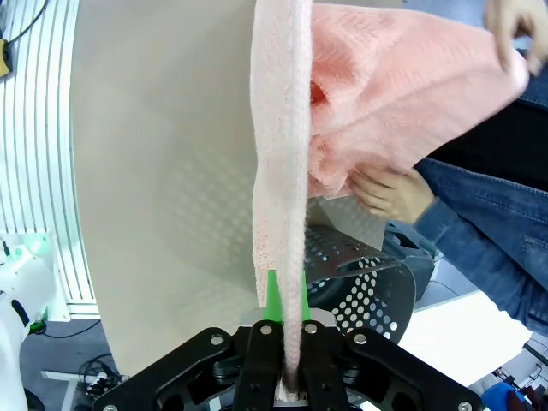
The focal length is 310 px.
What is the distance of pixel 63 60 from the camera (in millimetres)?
484

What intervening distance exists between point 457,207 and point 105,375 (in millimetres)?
1936

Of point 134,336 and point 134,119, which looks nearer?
point 134,119

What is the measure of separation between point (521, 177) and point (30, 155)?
2.990ft

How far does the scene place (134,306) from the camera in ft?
1.753

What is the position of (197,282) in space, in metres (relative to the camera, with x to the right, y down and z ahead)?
(-0.145, 0.133, 0.554)

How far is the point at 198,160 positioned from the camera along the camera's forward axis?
0.492 metres

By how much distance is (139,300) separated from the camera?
53.3cm

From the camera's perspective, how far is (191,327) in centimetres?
57.9

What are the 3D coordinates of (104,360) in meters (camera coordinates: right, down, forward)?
(-1.030, 0.903, 1.521)

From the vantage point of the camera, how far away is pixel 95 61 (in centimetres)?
39.5

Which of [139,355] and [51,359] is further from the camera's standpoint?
[51,359]

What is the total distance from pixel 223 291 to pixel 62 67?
0.577 m

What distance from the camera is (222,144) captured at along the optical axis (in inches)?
19.48

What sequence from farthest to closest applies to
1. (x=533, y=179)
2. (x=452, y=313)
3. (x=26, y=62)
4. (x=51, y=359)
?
(x=51, y=359) → (x=452, y=313) → (x=26, y=62) → (x=533, y=179)

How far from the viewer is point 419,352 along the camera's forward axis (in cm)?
83.4

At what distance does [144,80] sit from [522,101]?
1.885ft

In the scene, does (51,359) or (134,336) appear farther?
(51,359)

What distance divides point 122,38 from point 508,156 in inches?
24.50

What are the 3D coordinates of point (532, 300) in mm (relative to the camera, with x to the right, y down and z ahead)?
(429, 149, 372)

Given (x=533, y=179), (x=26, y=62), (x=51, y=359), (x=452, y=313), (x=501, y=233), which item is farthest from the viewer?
(x=51, y=359)

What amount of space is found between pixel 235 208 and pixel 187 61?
261 mm

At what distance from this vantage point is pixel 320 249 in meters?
0.433
